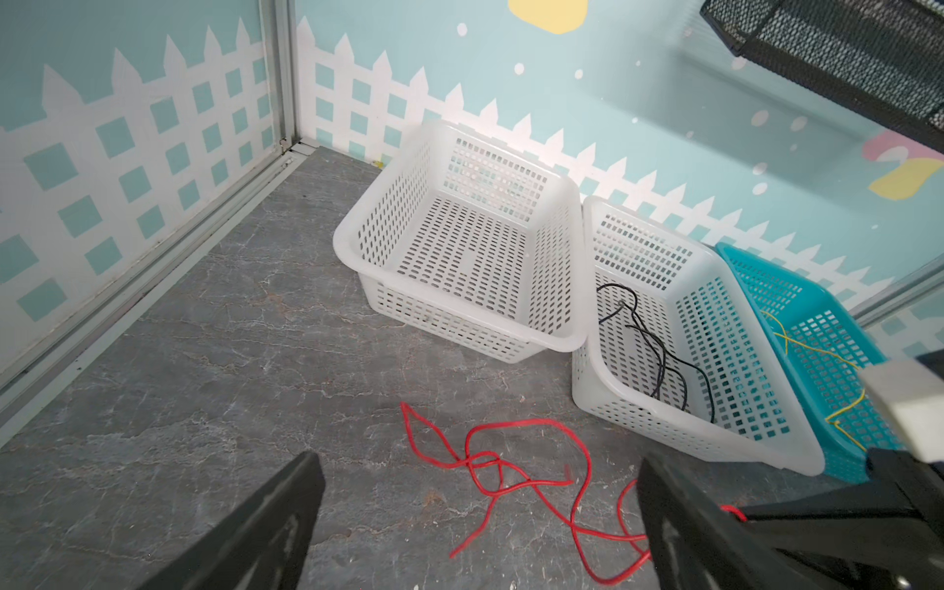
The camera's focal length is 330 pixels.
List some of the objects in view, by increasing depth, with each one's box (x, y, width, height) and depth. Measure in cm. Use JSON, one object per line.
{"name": "white plastic basket", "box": [333, 121, 260, 242], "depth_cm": 52.0}
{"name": "white plastic basket", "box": [572, 197, 253, 278], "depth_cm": 57.1}
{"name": "teal plastic basket", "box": [716, 243, 187, 240], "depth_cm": 57.8}

